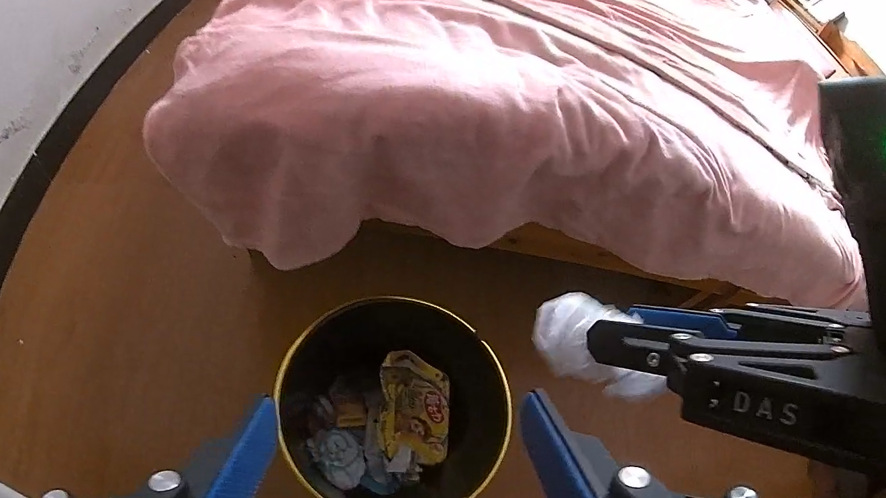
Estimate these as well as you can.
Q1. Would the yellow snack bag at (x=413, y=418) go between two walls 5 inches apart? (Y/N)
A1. Y.

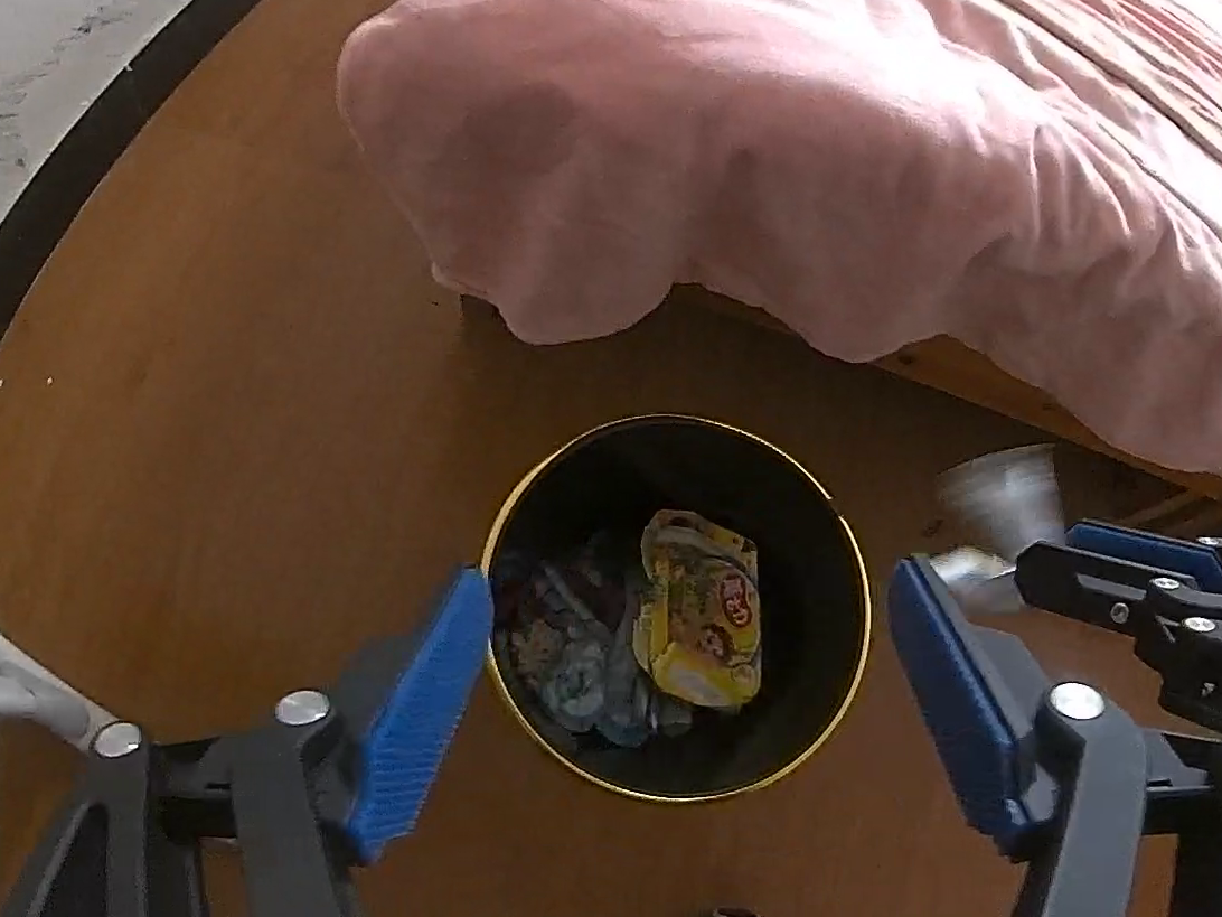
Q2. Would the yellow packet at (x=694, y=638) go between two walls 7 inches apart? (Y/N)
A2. Y.

